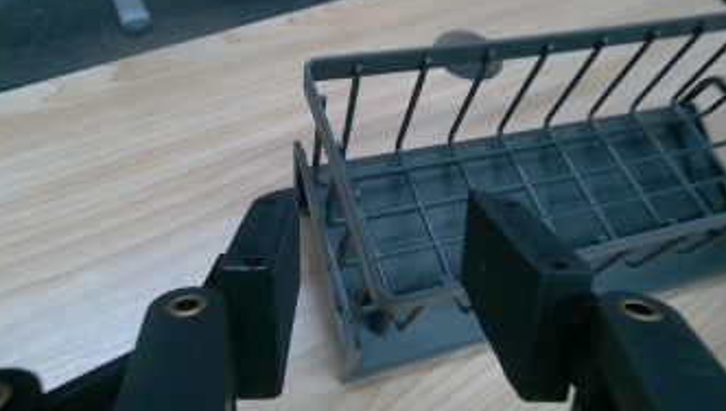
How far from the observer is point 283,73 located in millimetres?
300

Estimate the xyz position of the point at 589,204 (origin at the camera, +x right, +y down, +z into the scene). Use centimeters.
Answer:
(11.3, -0.1, 24.3)

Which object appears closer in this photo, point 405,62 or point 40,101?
point 405,62

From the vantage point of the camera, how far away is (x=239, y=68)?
0.969 ft

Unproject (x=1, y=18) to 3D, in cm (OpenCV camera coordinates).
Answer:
(-88.9, -46.0, 110.5)

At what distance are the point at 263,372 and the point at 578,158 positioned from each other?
0.753ft

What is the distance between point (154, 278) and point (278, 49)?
0.170m

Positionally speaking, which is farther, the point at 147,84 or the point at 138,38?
the point at 138,38

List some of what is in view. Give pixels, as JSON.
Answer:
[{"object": "end wire", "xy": [388, 294]}]

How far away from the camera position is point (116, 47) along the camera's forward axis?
1114 millimetres

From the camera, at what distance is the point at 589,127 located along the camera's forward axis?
10.48 inches

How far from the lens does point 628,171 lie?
26.0cm

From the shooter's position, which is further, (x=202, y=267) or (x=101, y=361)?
(x=202, y=267)

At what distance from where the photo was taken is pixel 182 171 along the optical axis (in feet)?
0.830

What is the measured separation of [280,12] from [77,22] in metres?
0.512

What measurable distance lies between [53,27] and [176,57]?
1.100m

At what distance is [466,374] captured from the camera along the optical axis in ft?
0.730

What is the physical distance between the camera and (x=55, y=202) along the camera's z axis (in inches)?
9.13
